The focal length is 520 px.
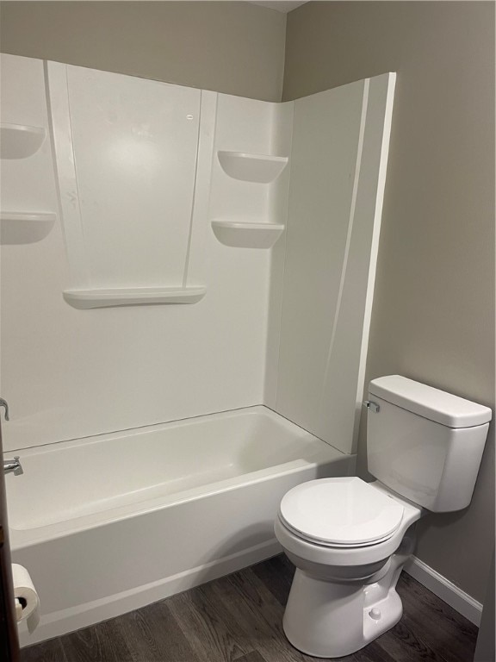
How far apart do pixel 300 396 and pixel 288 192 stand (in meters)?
1.06

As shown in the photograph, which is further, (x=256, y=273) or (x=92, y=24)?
(x=256, y=273)

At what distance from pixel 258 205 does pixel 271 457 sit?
52.4 inches

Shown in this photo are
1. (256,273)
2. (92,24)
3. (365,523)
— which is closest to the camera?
(365,523)

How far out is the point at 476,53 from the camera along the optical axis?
1771 mm

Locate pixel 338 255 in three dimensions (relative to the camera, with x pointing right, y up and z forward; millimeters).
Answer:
(421, 349, 2395)

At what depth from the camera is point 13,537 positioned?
1.74m

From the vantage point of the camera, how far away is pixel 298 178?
2607 millimetres

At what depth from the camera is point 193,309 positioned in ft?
8.71

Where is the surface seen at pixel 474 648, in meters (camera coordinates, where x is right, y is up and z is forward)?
(0.81, -1.13, 1.85)

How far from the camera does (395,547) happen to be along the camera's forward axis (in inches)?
70.0

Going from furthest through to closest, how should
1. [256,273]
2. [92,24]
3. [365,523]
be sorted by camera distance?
[256,273] → [92,24] → [365,523]

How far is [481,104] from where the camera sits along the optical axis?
5.81 ft

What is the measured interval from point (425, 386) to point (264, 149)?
147cm

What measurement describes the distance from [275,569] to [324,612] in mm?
462

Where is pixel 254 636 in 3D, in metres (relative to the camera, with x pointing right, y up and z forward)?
(0.02, -1.11, 1.88)

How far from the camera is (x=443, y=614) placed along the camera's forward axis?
2.01 metres

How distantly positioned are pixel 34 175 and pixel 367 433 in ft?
5.77

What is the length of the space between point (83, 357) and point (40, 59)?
126cm

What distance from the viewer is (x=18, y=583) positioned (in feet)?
3.12

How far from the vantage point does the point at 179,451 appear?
105 inches

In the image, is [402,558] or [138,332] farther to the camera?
[138,332]

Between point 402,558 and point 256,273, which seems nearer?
point 402,558
